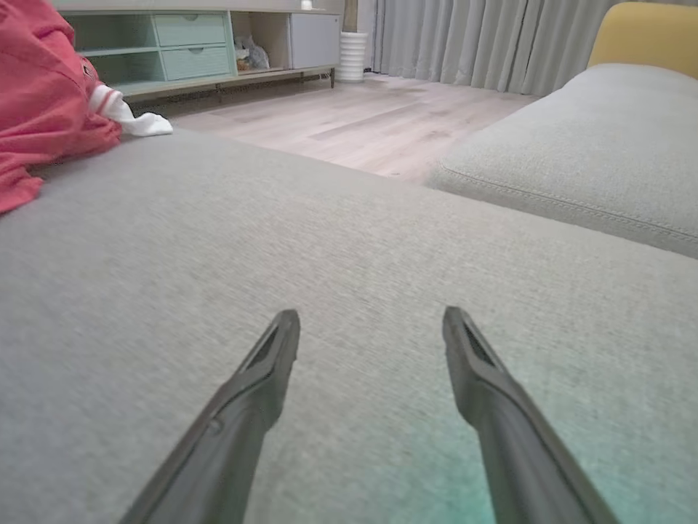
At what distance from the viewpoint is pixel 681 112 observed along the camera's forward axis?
71.6 cm

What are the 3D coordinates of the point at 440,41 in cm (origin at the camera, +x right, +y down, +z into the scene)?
(83.2, -198.2, 332.2)

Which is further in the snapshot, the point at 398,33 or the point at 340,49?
the point at 398,33

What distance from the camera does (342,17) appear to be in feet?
10.422

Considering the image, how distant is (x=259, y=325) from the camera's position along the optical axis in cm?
14.6

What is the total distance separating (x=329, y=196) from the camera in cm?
26.4

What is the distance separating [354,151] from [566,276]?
1532 millimetres

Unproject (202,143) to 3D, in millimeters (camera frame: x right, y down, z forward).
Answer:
(-157, -127, 400)

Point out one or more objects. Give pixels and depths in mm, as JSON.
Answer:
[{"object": "low cabinet", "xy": [191, 44], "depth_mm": 1943}]

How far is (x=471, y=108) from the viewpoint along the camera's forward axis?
8.264 feet

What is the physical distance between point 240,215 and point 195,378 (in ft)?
0.424

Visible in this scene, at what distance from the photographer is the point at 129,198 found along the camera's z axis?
0.828 ft

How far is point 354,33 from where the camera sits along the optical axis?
298.3cm

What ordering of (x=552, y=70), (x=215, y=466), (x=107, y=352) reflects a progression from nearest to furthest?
(x=215, y=466) < (x=107, y=352) < (x=552, y=70)

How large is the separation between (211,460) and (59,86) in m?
0.345

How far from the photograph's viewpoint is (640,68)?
5.677ft

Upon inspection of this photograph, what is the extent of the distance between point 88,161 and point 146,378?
28.0cm

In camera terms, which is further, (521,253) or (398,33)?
(398,33)
